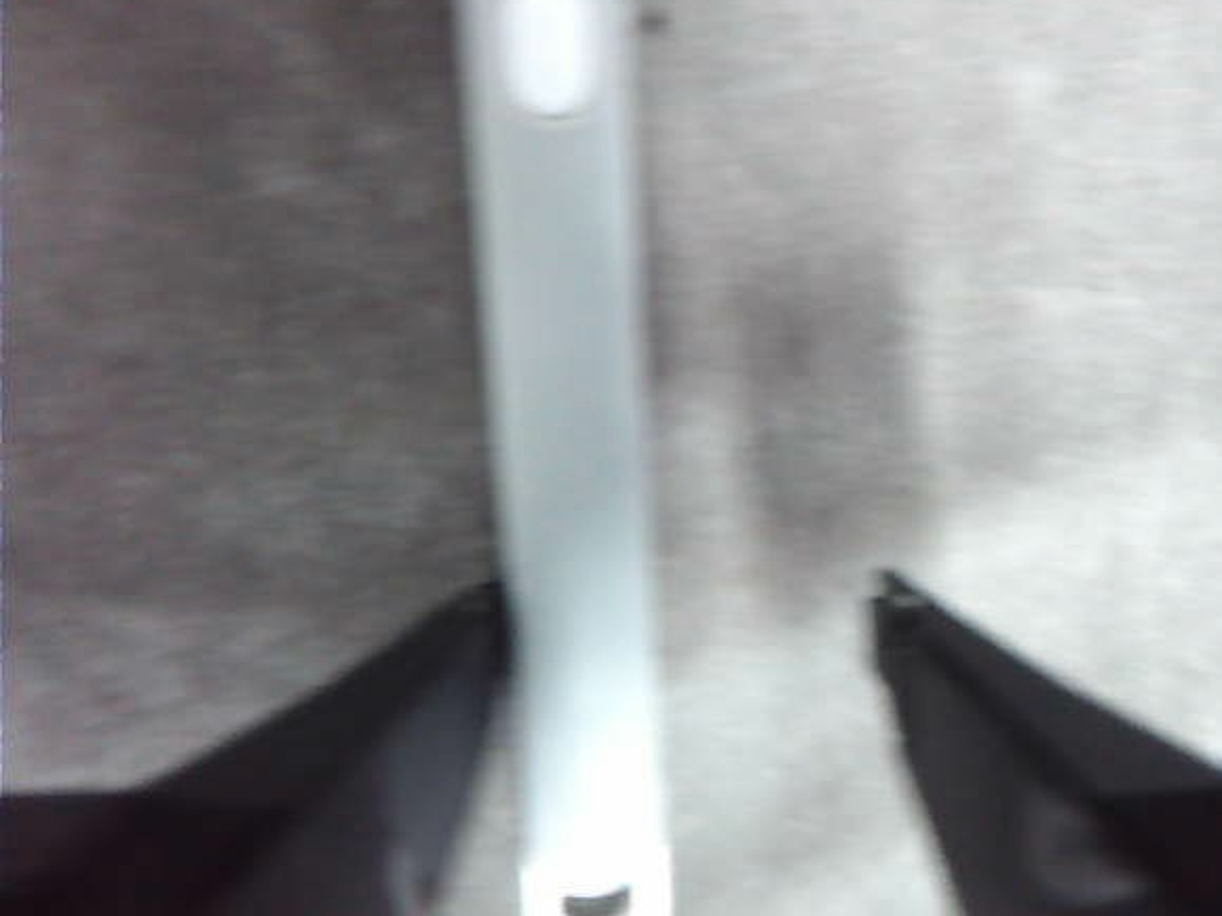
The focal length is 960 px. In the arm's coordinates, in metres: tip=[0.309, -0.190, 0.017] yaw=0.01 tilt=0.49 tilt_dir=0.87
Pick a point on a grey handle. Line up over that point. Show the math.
Grey handle: pixel (560, 433)
Spot straight below the gripper: (668, 591)
Offset right in the image ≈ -0.020 m
Offset up in the image ≈ 0.024 m
Image right, in the arm's axes = (cos(yaw), sin(yaw)) = (cos(0.01), sin(0.01)) = (1.000, 0.010)
Image up, in the arm's axes = (-sin(yaw), cos(yaw)) = (-0.010, 1.000)
Move = offset right · image right + offset up · image up = -0.020 · (1.000, 0.010) + 0.024 · (-0.010, 1.000) = (-0.020, 0.024) m
New position = tip + move = (0.309, -0.190) + (-0.020, 0.024) = (0.289, -0.166) m
Distance to move = √((-0.020)² + 0.024²) = 0.031 m
Lined up before moving (within 0.02 m)? 0.031 ≥ 0.02, so no
